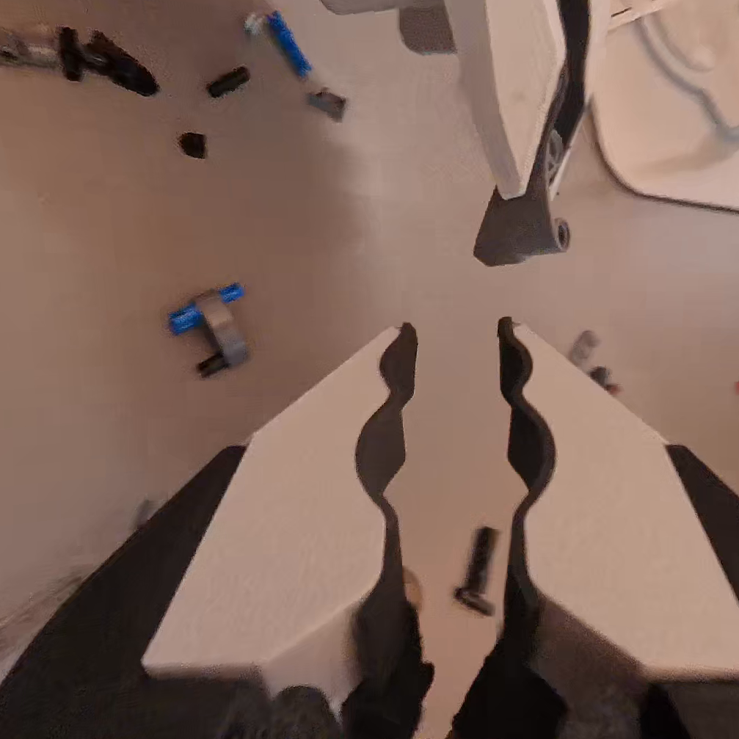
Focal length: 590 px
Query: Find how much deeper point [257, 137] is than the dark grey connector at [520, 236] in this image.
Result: around 10.6cm
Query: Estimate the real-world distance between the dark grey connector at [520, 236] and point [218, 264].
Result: around 12.2cm
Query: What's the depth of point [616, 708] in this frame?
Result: around 5.5cm
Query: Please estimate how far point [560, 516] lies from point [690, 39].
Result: around 36.5cm
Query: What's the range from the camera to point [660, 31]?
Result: around 32.2cm
